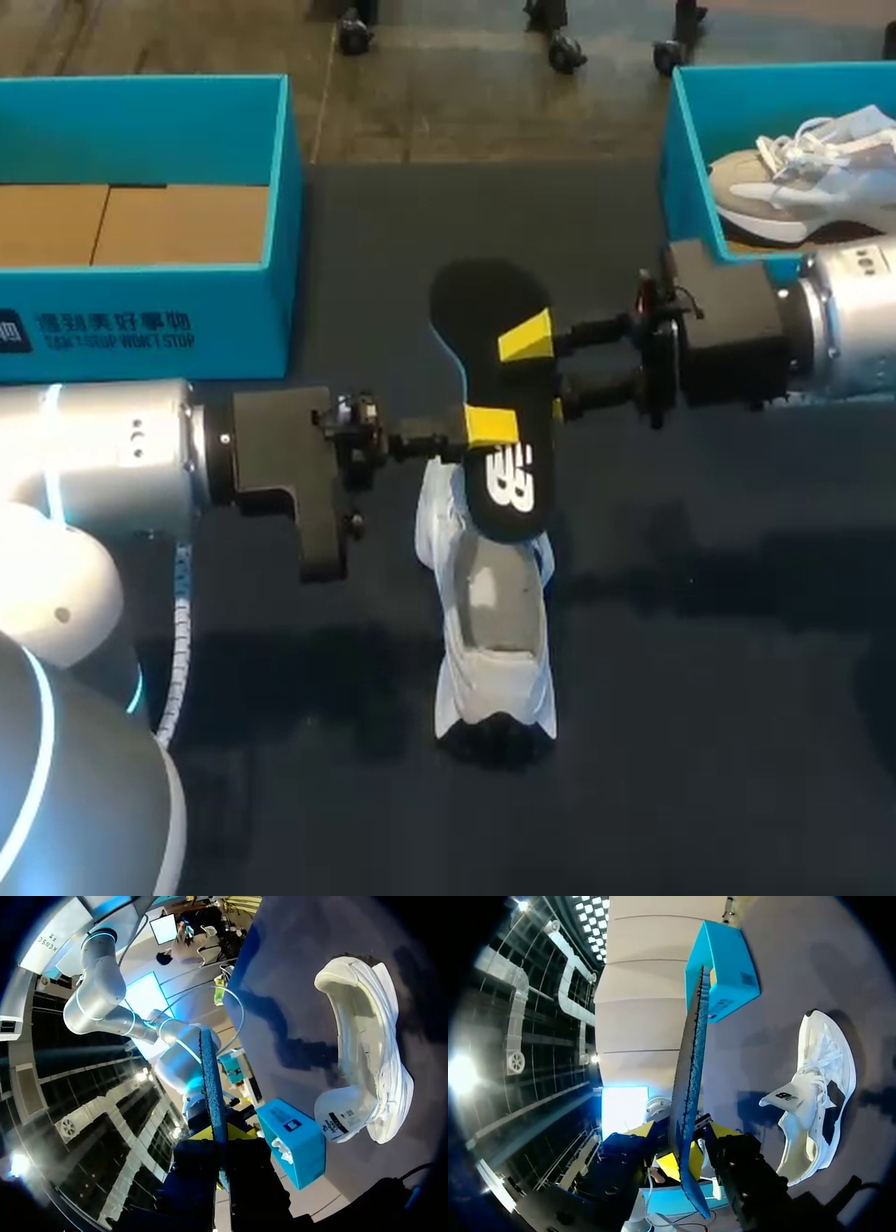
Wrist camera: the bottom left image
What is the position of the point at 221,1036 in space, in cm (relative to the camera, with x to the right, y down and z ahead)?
(-1.9, -49.9, 228.7)

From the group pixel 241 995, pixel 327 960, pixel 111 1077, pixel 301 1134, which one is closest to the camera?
pixel 327 960

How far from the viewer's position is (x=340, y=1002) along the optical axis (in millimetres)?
123

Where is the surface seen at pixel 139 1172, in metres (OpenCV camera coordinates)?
(-2.615, 3.265, 3.196)

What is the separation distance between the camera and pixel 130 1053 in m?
5.21

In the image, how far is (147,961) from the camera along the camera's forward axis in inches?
66.48

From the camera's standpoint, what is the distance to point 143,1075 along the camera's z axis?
5.64 meters

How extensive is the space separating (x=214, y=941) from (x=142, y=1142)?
562.6cm

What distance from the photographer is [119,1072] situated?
170.26 inches

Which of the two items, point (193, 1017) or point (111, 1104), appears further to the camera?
point (111, 1104)

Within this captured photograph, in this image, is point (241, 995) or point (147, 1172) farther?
point (147, 1172)

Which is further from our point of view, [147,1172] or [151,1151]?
[151,1151]

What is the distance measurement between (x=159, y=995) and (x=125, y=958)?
1.49 metres

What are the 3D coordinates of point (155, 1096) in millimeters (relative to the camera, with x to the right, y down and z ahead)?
(-2945, 1276, 5956)

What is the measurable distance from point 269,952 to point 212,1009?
188.5cm

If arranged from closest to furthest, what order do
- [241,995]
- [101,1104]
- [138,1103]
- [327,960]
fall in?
[327,960] < [241,995] < [101,1104] < [138,1103]

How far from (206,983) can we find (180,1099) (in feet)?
6.38

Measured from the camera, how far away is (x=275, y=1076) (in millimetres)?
647

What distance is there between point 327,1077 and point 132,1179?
5001 mm

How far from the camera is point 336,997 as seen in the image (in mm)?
120

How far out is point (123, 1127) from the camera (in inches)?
141.42

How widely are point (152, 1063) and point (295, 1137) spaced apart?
7.528ft

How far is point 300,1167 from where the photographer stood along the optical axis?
372mm
